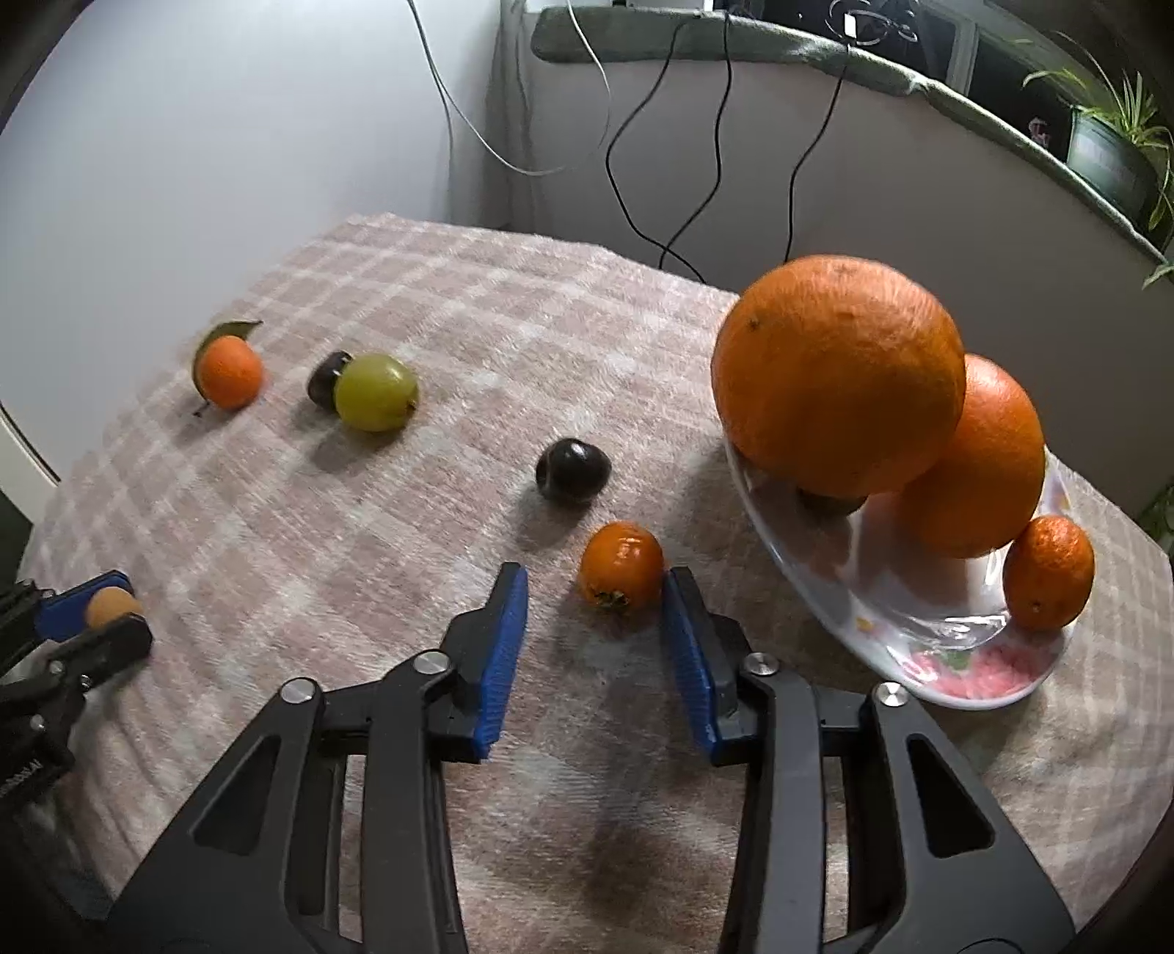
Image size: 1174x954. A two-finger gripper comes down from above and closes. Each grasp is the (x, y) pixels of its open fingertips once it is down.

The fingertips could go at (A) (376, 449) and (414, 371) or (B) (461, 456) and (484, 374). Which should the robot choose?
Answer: A

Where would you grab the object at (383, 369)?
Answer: [[321, 436], [442, 379]]

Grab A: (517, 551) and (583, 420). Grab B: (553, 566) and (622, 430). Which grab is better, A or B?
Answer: A

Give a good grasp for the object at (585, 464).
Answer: [[537, 534], [597, 440]]

